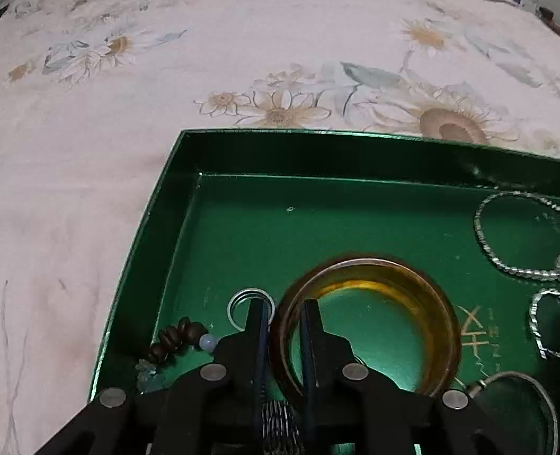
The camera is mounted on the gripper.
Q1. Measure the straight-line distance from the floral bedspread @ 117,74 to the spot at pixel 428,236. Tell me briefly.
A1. About 300 millimeters apart.

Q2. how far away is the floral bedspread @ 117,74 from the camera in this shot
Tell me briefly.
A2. Roughly 264 millimeters from the viewpoint.

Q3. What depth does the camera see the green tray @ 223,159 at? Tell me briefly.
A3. Around 175 millimeters.

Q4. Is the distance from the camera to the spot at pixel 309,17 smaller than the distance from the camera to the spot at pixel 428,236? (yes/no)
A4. No

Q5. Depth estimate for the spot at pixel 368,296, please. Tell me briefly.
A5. Approximately 138 millimeters.

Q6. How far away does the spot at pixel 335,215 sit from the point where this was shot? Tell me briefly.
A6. It's 165 millimeters away.

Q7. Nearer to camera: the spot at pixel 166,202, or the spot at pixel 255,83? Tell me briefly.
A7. The spot at pixel 166,202 is closer to the camera.

